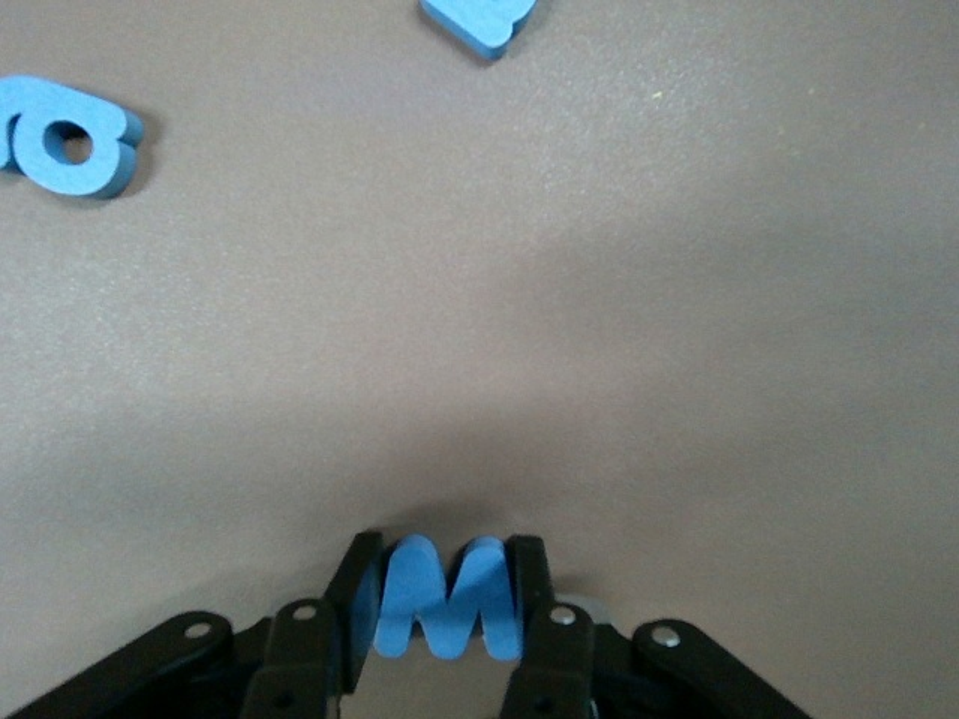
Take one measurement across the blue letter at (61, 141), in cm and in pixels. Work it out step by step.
Real size ≈ 2.3 cm
Edge pixels: (46, 187), (78, 92)
Size in pixels = √((78 - 46)² + (187 - 92)²) = 100 px
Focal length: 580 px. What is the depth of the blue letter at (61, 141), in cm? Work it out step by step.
Depth = focal length × real size / size in pixels = 580 × 2.3 / 100 = 13.3 cm
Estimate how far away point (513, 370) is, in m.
0.148
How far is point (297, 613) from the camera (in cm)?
12.1
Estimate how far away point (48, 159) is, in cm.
13.3
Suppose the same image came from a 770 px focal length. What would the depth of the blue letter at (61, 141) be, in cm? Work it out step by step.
Depth = focal length × real size / size in pixels = 770 × 2.3 / 100 = 17.7 cm
